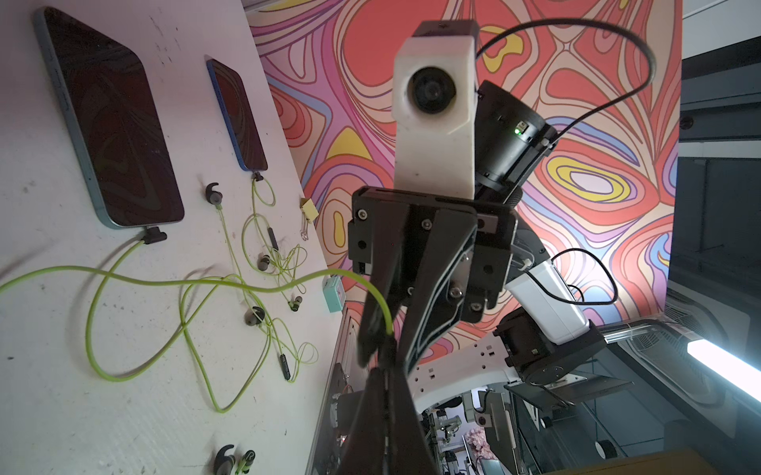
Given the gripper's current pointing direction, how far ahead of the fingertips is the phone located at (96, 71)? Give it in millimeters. 172 millimeters.
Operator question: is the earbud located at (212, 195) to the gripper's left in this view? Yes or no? Yes.
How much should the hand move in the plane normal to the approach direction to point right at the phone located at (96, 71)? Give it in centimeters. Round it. 22 centimeters left, 10 centimeters up.
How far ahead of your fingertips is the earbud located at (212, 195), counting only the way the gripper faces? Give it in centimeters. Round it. 22 centimeters.
